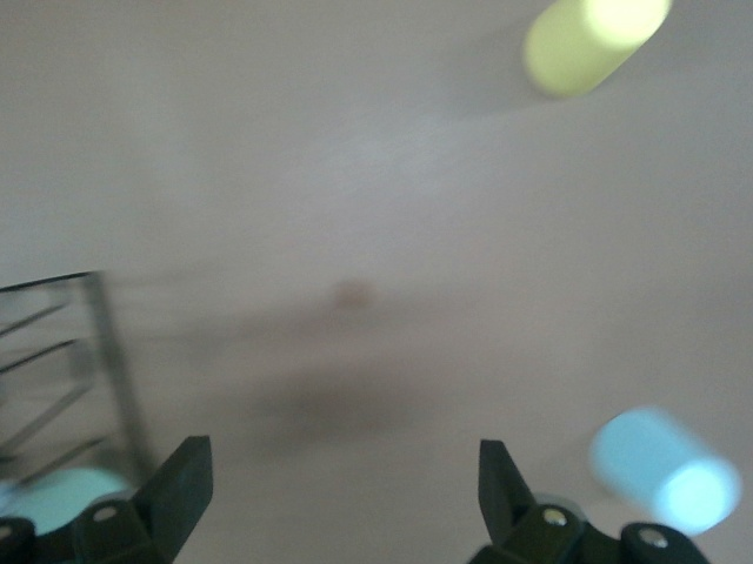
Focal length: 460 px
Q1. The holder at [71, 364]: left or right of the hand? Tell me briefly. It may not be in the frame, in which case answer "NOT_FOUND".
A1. That's left.

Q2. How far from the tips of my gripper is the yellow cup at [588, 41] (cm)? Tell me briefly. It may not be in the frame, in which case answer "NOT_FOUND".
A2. The gap is 30.6 centimeters.

